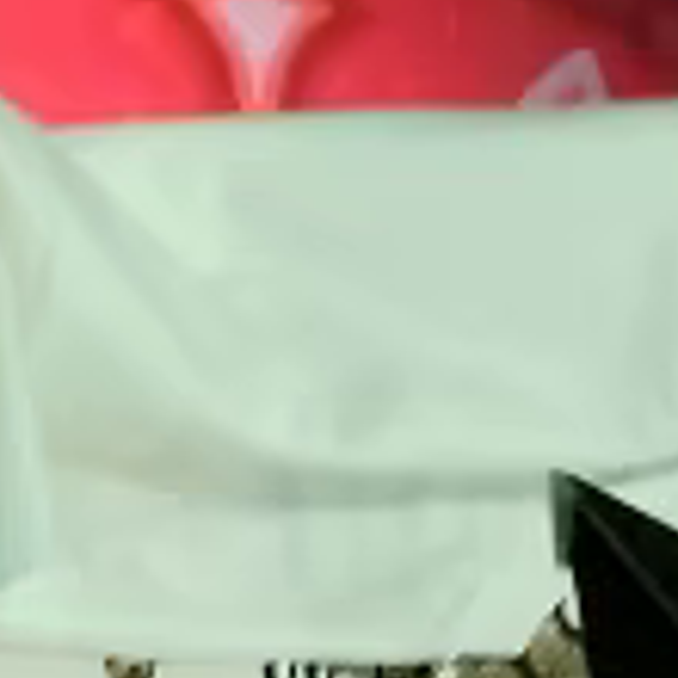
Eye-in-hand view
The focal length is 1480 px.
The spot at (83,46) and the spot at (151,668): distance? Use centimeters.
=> 16.2 cm
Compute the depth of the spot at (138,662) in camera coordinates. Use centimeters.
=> 38.5 cm
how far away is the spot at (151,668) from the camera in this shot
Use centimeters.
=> 38.8 cm
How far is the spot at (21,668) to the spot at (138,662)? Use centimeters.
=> 3.3 cm
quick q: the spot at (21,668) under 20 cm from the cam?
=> nope
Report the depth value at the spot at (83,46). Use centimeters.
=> 36.7 cm
